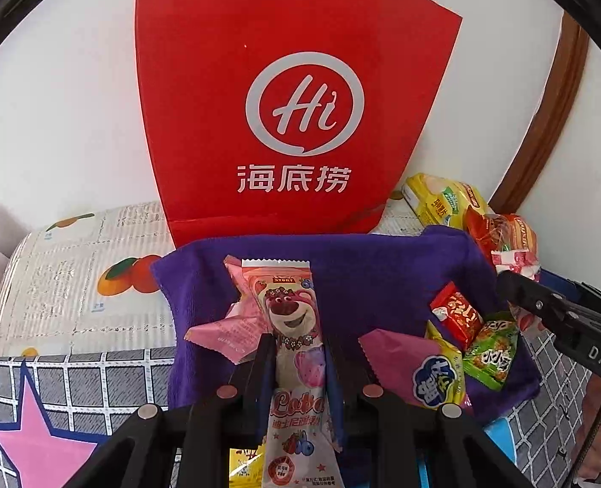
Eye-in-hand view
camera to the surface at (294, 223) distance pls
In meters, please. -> about 0.252 meters
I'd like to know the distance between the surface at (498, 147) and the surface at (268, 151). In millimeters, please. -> about 518 millimeters
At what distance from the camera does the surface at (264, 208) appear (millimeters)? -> about 232 millimeters
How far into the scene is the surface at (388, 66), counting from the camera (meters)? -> about 0.150 meters
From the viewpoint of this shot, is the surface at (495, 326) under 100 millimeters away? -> no
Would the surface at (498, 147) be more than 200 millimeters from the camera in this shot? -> yes
